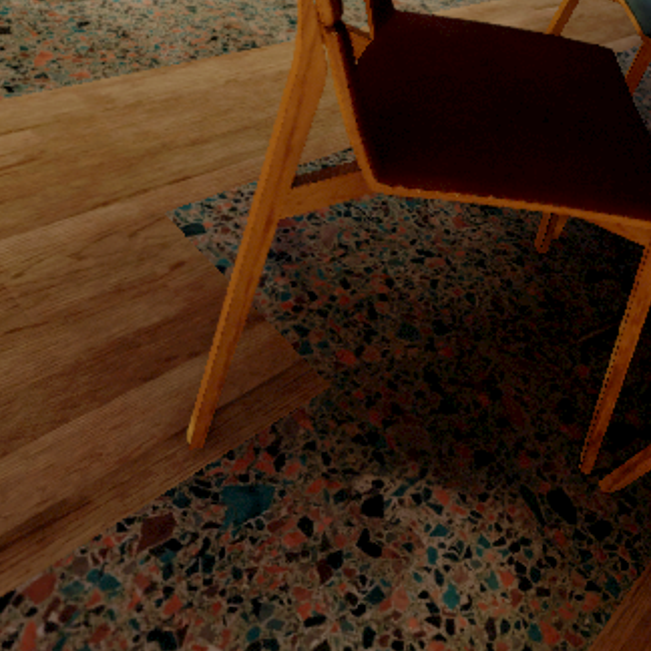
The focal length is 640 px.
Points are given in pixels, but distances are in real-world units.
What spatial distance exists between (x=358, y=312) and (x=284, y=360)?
17 cm

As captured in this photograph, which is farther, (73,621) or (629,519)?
(629,519)

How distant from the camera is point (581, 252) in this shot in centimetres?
131

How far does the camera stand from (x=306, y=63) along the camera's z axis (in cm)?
57

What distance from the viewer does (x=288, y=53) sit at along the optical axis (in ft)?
5.79

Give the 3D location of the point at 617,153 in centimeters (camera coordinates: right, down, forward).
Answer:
(36, -21, 72)

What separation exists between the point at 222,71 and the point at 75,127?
0.41 metres

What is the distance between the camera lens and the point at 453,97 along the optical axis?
78 centimetres

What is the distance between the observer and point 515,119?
0.76 m

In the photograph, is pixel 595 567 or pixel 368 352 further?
pixel 368 352

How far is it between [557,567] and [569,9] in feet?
4.18

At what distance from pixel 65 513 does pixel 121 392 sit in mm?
181

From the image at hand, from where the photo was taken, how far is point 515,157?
0.69 meters

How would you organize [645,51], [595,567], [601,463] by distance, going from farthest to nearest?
[645,51], [601,463], [595,567]

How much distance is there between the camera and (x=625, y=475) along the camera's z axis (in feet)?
2.93

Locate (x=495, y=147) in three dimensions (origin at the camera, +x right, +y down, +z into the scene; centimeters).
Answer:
(20, -21, 70)

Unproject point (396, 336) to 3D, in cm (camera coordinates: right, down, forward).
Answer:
(13, 2, 112)

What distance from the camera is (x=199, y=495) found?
91 cm

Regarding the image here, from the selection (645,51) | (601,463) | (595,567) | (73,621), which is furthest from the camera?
(645,51)

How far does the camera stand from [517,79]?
830 mm

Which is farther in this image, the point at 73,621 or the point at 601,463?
the point at 601,463

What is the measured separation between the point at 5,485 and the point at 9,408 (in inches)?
4.6

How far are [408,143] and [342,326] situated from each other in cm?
47
